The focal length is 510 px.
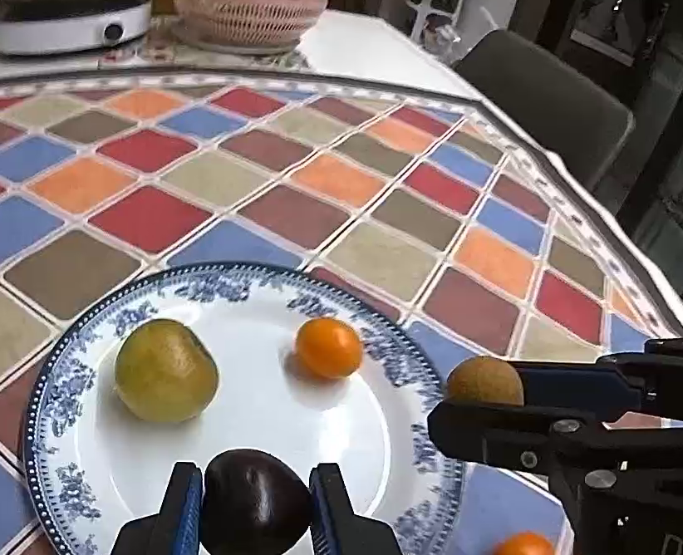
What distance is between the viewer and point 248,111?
516 mm

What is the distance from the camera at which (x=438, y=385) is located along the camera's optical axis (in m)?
0.28

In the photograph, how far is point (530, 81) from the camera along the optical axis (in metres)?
0.78

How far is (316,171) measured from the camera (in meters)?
0.45

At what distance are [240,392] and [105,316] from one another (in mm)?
86

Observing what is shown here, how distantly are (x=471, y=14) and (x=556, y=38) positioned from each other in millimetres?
389

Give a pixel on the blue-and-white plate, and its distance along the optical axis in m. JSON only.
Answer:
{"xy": [62, 473], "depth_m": 0.186}

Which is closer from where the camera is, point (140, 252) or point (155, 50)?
point (140, 252)

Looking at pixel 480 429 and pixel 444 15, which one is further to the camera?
pixel 444 15

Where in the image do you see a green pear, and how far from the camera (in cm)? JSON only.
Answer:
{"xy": [166, 370], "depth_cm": 20.8}

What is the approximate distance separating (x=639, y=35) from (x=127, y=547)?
3144mm

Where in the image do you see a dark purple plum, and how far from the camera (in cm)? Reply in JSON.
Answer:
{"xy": [256, 505], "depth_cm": 9.7}

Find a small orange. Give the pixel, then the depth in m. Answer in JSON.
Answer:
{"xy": [328, 350], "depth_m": 0.264}

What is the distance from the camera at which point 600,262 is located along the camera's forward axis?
1.594ft

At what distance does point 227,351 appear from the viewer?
272 millimetres

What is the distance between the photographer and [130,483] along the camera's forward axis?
7.86 inches

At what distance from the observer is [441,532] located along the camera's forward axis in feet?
0.70

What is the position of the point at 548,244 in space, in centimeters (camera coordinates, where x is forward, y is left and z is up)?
(47.4, -20.4, 3.7)

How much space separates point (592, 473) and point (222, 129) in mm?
454

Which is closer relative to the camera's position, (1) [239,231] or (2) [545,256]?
(1) [239,231]

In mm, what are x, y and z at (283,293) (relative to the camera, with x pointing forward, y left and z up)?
(306, 35, -10)
